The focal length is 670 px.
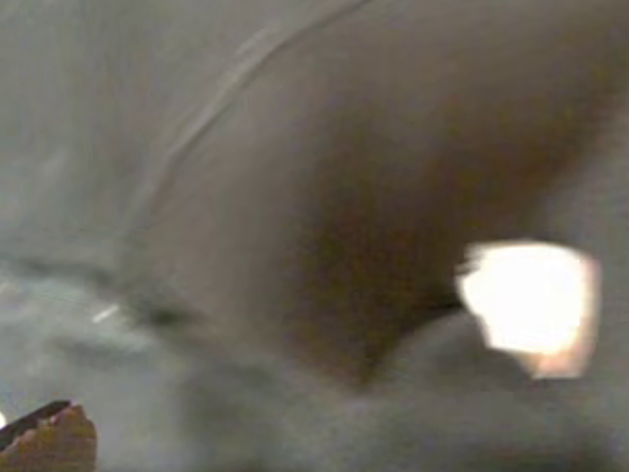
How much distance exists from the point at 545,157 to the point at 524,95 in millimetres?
17

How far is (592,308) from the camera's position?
174 millimetres

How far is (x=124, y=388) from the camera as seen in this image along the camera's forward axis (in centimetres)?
22.8

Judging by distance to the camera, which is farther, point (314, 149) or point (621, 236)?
point (314, 149)

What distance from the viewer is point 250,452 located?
0.723 feet

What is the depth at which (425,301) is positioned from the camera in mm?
189

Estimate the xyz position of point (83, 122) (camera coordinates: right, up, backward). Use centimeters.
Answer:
(-6.9, 3.5, -21.4)

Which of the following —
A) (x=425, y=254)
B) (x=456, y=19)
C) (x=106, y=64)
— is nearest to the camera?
(x=456, y=19)

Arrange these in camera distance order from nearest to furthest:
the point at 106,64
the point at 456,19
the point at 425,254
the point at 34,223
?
1. the point at 456,19
2. the point at 425,254
3. the point at 106,64
4. the point at 34,223

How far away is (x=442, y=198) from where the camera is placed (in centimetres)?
18.0

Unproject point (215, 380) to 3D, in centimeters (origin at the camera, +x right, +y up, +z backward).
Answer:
(-2.9, -4.4, -21.6)

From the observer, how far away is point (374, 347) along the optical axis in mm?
197

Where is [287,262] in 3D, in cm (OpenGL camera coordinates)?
(-0.7, -0.8, -20.0)

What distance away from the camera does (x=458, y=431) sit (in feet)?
0.65

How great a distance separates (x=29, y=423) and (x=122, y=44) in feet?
0.45

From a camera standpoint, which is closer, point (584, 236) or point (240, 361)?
point (584, 236)

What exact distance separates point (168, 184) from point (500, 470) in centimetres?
13.1

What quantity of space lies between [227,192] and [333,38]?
0.06 m

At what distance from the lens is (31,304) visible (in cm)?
23.5

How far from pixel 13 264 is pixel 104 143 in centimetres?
5.5

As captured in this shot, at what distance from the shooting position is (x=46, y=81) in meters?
0.22

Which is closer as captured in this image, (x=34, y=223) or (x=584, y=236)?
(x=584, y=236)

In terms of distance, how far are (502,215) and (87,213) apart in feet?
0.42
